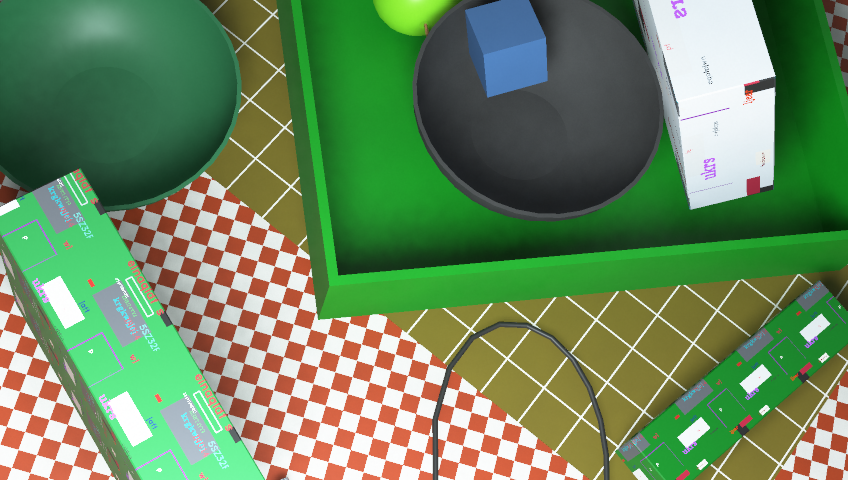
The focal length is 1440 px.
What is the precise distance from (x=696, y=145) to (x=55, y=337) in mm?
433

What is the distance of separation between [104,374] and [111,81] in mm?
314

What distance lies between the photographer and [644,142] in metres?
1.044

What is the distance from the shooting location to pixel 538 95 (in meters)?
1.095

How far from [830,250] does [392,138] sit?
32.8 centimetres

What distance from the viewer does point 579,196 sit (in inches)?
41.39

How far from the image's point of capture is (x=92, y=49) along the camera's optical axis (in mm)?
1047

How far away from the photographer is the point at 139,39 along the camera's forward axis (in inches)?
41.33

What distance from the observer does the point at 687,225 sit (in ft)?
3.552

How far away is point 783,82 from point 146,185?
0.504 meters

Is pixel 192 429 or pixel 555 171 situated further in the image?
pixel 555 171

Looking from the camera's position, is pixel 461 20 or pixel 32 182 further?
pixel 461 20

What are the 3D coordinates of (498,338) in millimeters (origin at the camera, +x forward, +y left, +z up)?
(1029, -53, -70)

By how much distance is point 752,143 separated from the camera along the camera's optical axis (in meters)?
0.975

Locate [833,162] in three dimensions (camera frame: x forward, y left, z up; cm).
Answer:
(107.6, -30.6, 5.8)

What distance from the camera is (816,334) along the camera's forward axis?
3.378ft

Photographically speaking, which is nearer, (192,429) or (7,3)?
(192,429)
